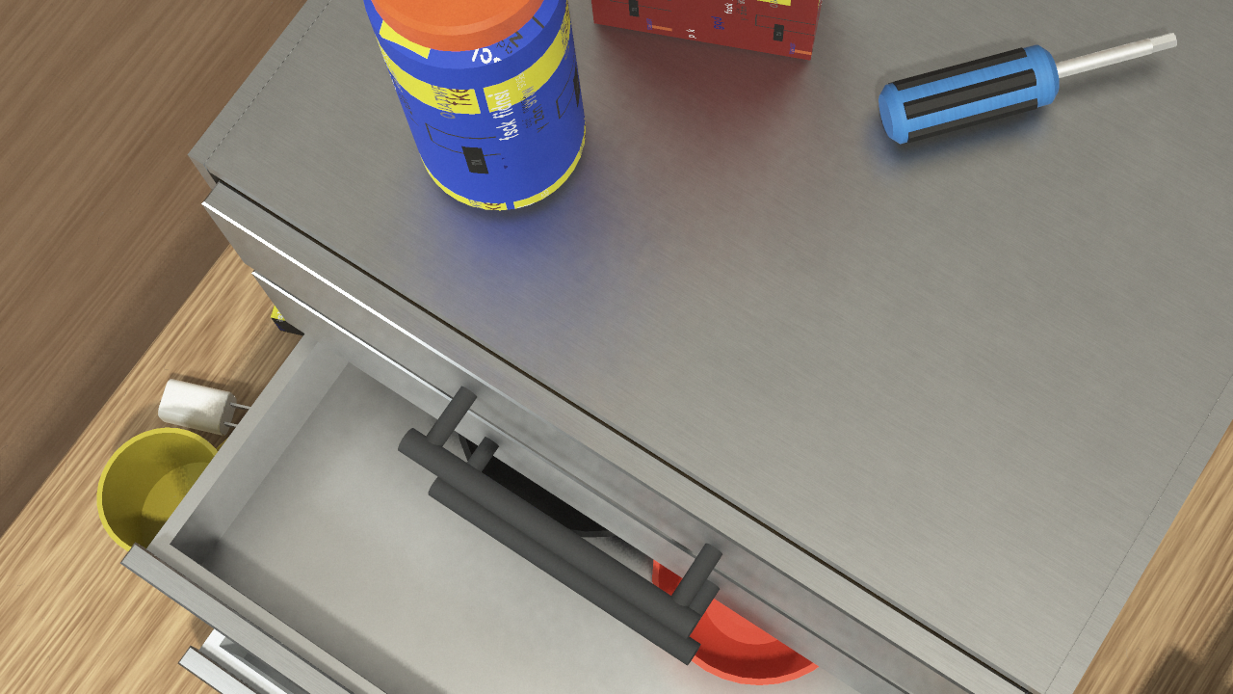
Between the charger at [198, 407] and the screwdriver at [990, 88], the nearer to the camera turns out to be the screwdriver.
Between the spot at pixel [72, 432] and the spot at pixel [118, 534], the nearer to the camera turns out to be the spot at pixel [118, 534].
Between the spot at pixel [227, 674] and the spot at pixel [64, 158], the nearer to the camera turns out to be the spot at pixel [227, 674].
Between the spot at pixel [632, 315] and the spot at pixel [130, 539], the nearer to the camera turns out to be the spot at pixel [632, 315].
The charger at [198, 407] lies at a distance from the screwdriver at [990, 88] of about 59.5 cm.
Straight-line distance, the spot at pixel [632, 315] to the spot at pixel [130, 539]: 49.4 cm.
